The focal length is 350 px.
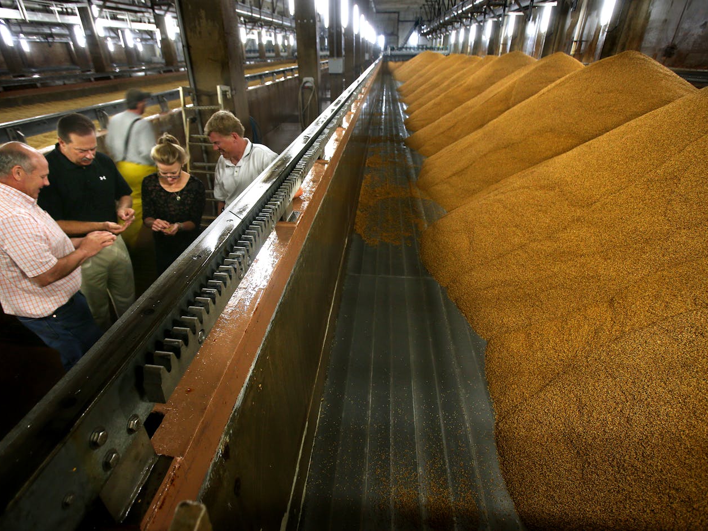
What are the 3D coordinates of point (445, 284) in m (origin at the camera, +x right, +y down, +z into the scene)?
(0.71, 0.15, 2.66)

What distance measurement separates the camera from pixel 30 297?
1681mm

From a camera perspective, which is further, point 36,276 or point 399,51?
point 399,51

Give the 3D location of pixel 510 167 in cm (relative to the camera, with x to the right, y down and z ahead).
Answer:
(173, -108, 375)

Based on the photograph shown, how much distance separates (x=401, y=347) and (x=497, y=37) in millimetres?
18281

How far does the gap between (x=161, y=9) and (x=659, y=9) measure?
46.0 feet

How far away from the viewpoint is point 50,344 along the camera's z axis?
190cm

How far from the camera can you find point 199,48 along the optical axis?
4.08 m

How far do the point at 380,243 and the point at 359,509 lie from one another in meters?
2.22

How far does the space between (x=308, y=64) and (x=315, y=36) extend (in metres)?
0.61

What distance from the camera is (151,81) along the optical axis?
10446mm

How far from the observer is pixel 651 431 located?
1380 millimetres

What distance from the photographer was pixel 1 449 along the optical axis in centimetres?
47

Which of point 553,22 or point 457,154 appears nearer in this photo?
point 457,154

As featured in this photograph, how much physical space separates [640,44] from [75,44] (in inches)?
717

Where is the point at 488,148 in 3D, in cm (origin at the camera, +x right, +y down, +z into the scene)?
(162, -140, 410)

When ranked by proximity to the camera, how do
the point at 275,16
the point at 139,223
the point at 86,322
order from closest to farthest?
the point at 86,322
the point at 139,223
the point at 275,16

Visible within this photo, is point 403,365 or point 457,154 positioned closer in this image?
point 403,365

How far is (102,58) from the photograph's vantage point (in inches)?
418

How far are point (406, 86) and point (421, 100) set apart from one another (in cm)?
456

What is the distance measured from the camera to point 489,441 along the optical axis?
1.64m

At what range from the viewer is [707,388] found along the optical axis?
4.49 ft

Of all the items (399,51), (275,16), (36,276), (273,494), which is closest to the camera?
(273,494)
